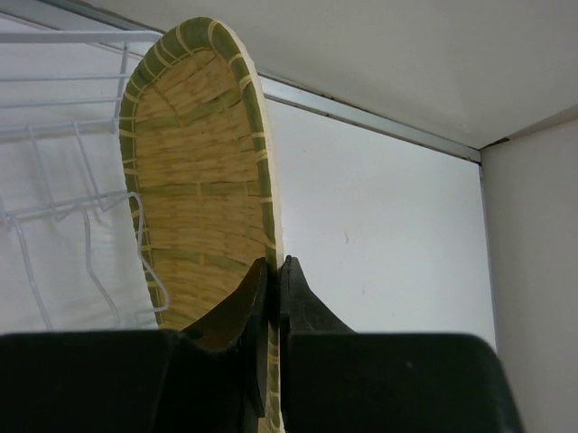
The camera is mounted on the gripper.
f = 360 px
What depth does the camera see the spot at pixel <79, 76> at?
Roughly 30.2 centimeters.
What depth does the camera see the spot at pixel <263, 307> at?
Roughly 9.1 centimeters.
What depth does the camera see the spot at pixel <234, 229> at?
Roughly 19.4 centimeters.
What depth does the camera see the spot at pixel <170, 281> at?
Roughly 23.7 centimeters.
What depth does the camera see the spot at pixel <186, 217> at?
Roughly 21.9 centimeters.
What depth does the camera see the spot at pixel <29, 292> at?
Roughly 26.5 centimeters.
